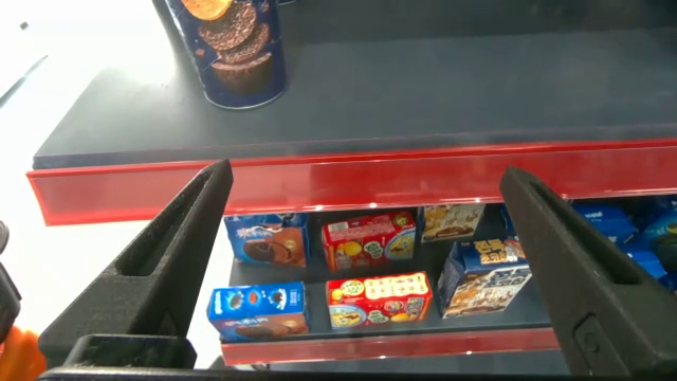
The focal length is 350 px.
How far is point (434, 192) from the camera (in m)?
0.236
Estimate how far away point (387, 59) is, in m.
0.292
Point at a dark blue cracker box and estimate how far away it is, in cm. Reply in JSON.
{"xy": [255, 312], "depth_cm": 47.0}
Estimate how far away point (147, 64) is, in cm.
29.7
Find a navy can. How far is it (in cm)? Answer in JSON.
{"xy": [229, 28], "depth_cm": 21.1}
